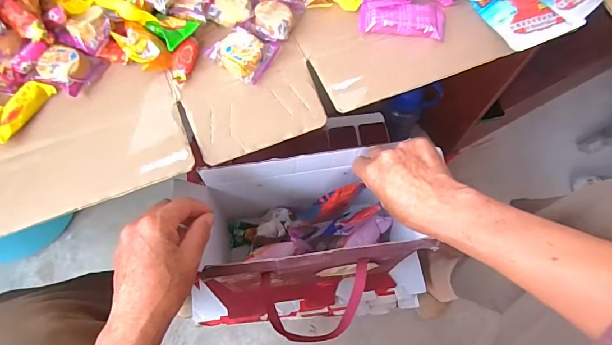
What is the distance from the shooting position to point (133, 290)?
1.011 feet

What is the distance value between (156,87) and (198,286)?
379 millimetres

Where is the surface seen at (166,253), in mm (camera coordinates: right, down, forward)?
(-116, 67, 325)

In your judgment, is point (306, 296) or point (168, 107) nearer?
point (168, 107)

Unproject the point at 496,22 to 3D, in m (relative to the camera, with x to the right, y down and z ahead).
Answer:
(0.212, -0.167, 0.452)

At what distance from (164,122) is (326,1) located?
0.227m

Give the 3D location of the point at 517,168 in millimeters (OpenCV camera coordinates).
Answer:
(498, -9, 953)

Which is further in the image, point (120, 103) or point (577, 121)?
point (577, 121)

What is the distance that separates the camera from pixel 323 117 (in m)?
0.424

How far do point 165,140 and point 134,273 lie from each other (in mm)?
131

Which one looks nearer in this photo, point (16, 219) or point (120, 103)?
point (16, 219)

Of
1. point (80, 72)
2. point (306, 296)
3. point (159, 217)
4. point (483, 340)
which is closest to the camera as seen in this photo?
point (159, 217)

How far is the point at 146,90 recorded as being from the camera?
1.302ft

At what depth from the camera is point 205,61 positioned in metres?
0.407

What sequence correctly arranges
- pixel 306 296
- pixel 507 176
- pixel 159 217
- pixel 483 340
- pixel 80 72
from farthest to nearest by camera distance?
1. pixel 507 176
2. pixel 483 340
3. pixel 306 296
4. pixel 80 72
5. pixel 159 217

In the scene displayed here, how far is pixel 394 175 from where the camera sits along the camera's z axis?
39.3 centimetres

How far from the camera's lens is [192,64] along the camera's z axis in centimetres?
40.1

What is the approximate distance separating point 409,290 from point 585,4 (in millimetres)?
461

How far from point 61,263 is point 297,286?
1.640ft

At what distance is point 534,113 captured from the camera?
101.2 centimetres

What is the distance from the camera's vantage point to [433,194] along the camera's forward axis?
14.72 inches

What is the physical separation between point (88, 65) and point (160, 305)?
0.816ft

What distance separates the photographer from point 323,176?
0.609 meters
